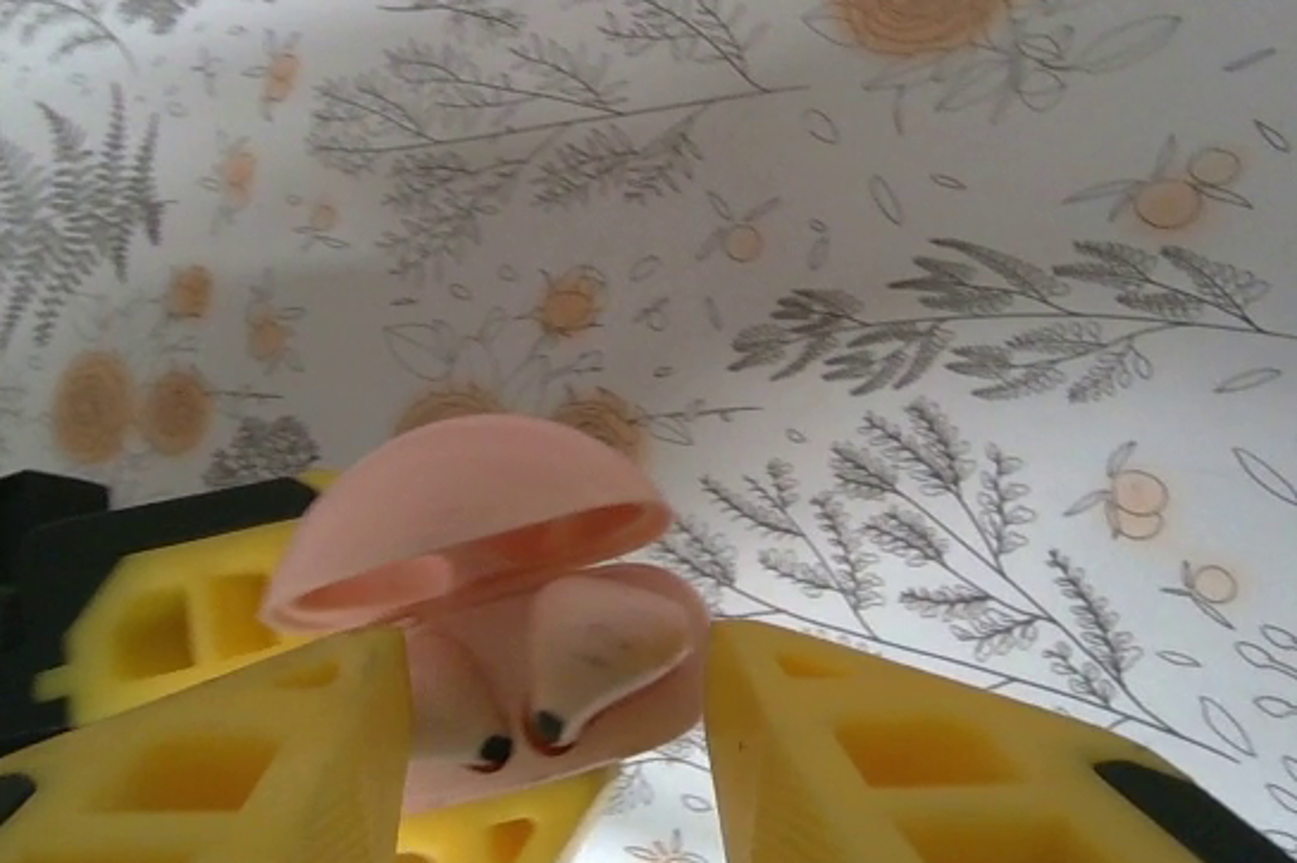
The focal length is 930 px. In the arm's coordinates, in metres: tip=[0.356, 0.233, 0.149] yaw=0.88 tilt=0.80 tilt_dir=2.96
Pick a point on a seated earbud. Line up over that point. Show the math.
Seated earbud: at (599, 647)
Going straight down, the gripper lands at: (579, 660)
Offset right in the image ≈ 0.002 m
Offset up in the image ≈ 0.001 m
Image right, in the arm's axes = (cos(yaw), sin(yaw)) = (cos(0.88), sin(0.88)) = (0.637, 0.771)
Image up, in the arm's axes = (-sin(yaw), cos(yaw)) = (-0.771, 0.637)
Move = offset right * image right + offset up * image up = 0.002 * (0.637, 0.771) + 0.001 * (-0.771, 0.637) = (0.001, 0.002) m
New position = tip + move = (0.356, 0.233) + (0.001, 0.002) = (0.357, 0.235) m
Distance to move = sqrt(0.001^2 + 0.002^2) = 0.002 m
Lined up already (within 0.02 m)? 0.002 < 0.02, so yes
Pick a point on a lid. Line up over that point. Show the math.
Lid: at (468, 528)
Going straight down, the gripper lands at: (579, 660)
Offset right in the image ≈ -0.008 m
Offset up in the image ≈ 0.013 m
Image right, in the arm's axes = (cos(yaw), sin(yaw)) = (cos(0.88), sin(0.88)) = (0.637, 0.771)
Image up, in the arm's axes = (-sin(yaw), cos(yaw)) = (-0.771, 0.637)
Move = offset right * image right + offset up * image up = -0.008 * (0.637, 0.771) + 0.013 * (-0.771, 0.637) = (-0.015, 0.002) m
New position = tip + move = (0.356, 0.233) + (-0.015, 0.002) = (0.341, 0.235) m
Distance to move = sqrt((-0.015)^2 + 0.002^2) = 0.015 m
Lined up already (within 0.02 m)? 0.015 < 0.02, so yes
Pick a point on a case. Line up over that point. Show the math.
Case: at (492, 706)
Going straight down, the gripper lands at: (579, 660)
Offset right in the image ≈ -0.011 m
Offset up in the image ≈ -0.006 m
Image right, in the arm's axes = (cos(yaw), sin(yaw)) = (cos(0.88), sin(0.88)) = (0.637, 0.771)
Image up, in the arm's axes = (-sin(yaw), cos(yaw)) = (-0.771, 0.637)
Move = offset right * image right + offset up * image up = -0.011 * (0.637, 0.771) + (-0.006) * (-0.771, 0.637) = (-0.002, -0.012) m
New position = tip + move = (0.356, 0.233) + (-0.002, -0.012) = (0.354, 0.221) m
Distance to move = sqrt((-0.002)^2 + (-0.012)^2) = 0.012 m
Lined up already (within 0.02 m)? 0.012 < 0.02, so yes
